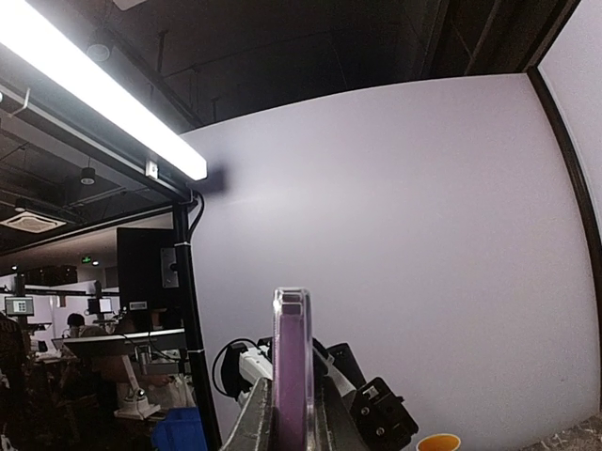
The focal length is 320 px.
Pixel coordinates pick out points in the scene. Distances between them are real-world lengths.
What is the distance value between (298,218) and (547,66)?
0.80 metres

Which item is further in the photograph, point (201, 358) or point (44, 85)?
point (201, 358)

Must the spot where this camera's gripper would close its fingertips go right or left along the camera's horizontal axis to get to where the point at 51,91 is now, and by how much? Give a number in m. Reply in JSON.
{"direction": "left", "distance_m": 0.306}

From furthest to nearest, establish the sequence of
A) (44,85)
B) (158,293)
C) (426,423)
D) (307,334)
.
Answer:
(158,293) → (426,423) → (44,85) → (307,334)

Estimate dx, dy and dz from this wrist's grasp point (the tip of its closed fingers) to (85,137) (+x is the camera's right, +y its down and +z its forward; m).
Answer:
(-0.306, -0.183, 0.303)

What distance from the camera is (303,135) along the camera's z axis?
0.75 meters

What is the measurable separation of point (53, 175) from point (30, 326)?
2283 mm

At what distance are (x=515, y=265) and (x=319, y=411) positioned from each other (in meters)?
0.73

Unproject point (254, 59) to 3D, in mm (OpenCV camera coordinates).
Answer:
(-375, -1652, 2890)

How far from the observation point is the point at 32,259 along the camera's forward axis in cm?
397.5

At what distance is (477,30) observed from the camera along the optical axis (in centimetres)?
208.5

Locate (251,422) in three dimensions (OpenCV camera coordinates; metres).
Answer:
(-0.010, 0.046, 0.066)

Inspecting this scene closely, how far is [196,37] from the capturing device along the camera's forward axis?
2471 mm

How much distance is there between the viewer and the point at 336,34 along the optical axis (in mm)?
2719

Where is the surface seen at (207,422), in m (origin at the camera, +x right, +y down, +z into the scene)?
(-0.200, 0.462, 0.645)

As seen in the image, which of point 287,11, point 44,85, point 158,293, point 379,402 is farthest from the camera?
point 287,11

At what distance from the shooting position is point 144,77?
88.01 inches

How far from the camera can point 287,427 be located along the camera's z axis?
0.07 m

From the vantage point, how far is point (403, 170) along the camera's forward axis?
68.9 cm

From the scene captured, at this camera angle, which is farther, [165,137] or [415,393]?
[415,393]

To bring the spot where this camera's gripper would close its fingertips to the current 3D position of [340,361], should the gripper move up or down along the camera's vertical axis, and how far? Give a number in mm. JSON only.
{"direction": "down", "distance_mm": 98}

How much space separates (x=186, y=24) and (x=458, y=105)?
2.53 m

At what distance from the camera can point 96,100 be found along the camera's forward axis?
36.5 cm

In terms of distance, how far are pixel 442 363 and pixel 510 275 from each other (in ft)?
0.81

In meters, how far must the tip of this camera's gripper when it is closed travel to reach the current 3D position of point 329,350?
0.27

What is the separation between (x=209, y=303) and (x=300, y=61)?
2982 millimetres

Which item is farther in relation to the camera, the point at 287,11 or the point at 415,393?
the point at 287,11
